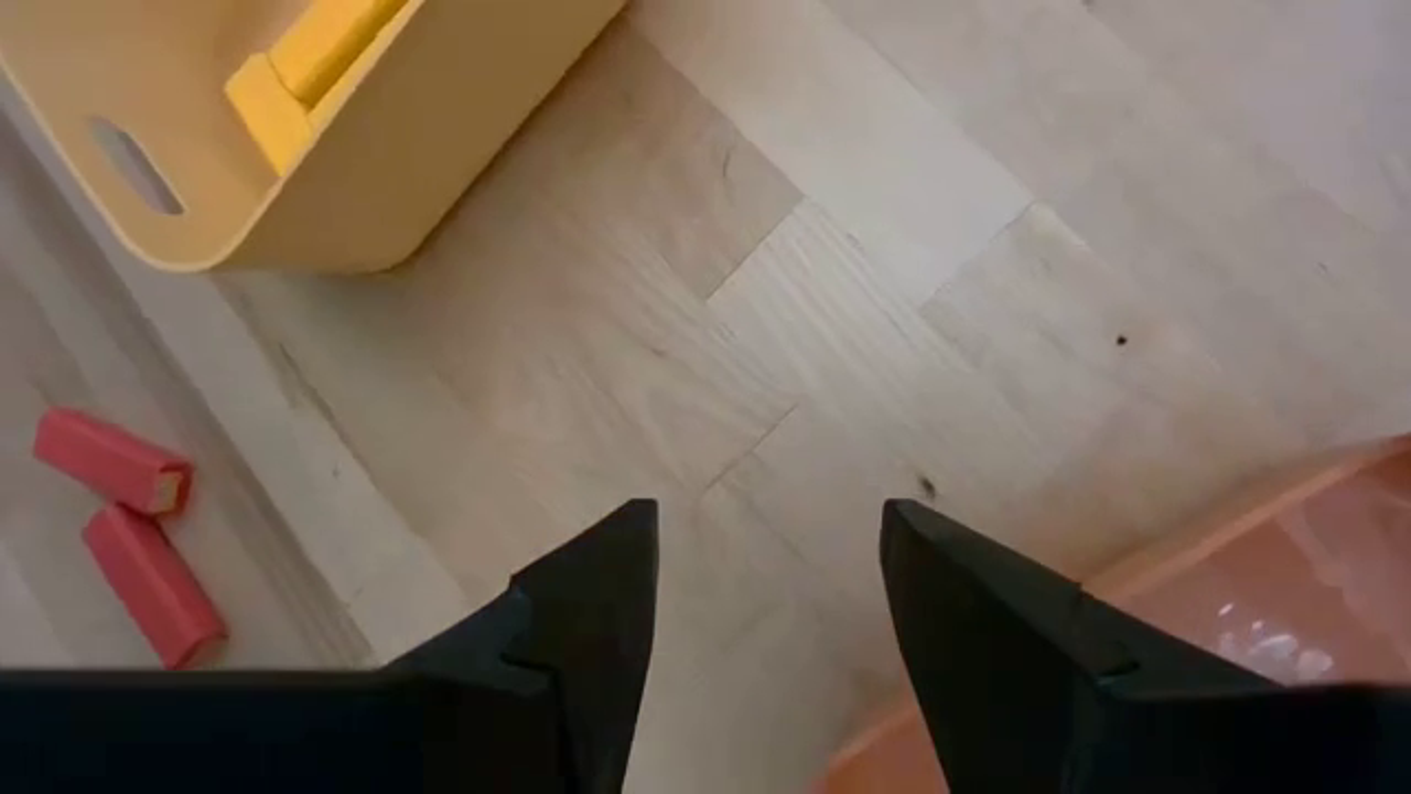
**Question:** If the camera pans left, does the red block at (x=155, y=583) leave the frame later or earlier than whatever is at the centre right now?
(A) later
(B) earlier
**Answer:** A

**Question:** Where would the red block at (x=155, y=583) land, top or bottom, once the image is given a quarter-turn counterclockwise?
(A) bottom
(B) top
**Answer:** A

